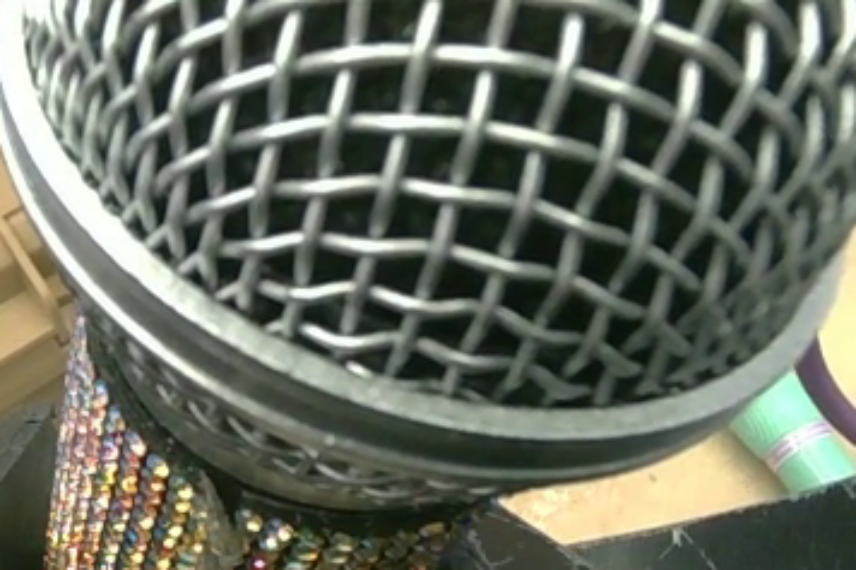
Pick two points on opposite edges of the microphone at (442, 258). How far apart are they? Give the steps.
True size ≈ 5.0 cm
Edges: (56, 258), (837, 258)
Size in pixels = 837 − 56 = 781 px
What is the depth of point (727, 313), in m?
0.062
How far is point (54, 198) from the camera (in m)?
0.066
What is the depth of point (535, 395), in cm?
6.2
